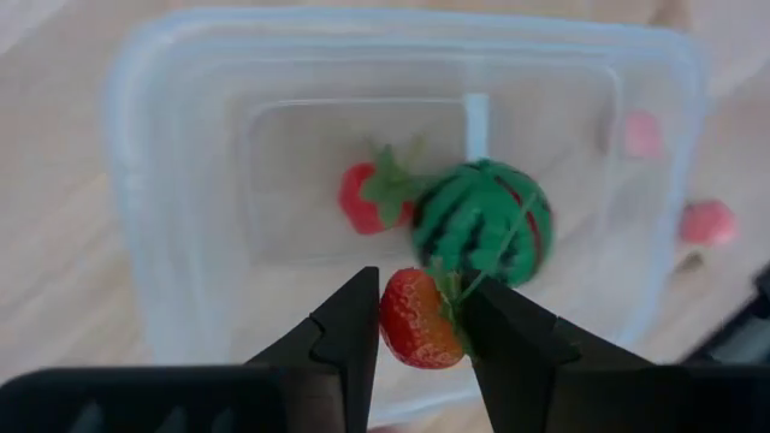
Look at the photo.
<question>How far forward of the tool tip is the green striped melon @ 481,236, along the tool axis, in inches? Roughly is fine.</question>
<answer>about 2 in</answer>
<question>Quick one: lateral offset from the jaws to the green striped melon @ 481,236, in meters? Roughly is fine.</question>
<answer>right by 0.03 m</answer>
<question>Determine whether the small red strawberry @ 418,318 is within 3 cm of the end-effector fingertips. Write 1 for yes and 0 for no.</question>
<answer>1</answer>
